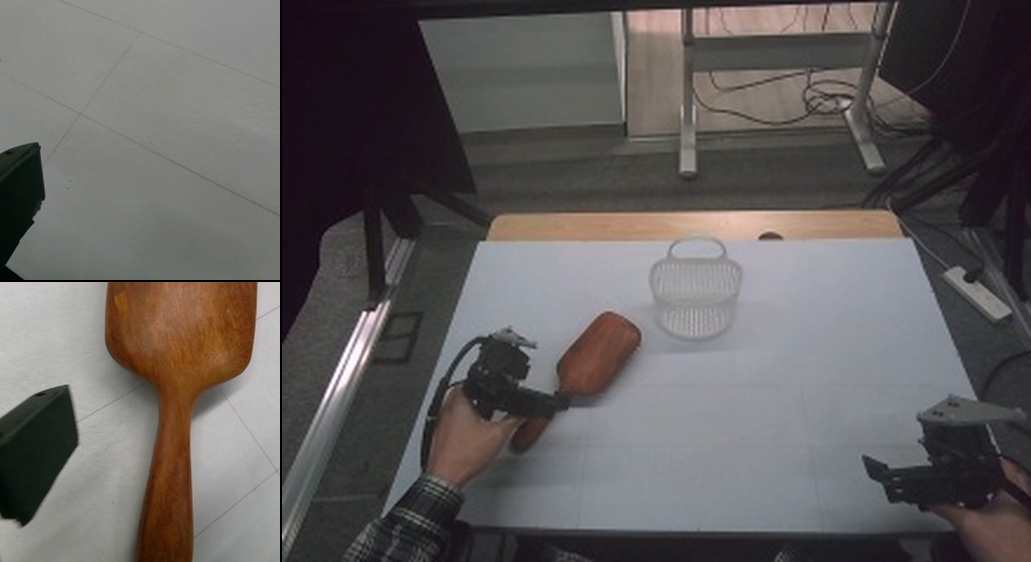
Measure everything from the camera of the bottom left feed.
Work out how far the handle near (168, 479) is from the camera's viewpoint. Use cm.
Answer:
I'd estimate 12.1 cm.
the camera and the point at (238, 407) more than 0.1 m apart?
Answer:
Yes.
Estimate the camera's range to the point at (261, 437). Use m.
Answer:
Estimated at 0.157 m.
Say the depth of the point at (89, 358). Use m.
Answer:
I'd estimate 0.163 m.
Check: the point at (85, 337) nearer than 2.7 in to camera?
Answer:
No.
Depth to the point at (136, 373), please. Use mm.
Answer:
The point at (136, 373) sits about 133 mm away.
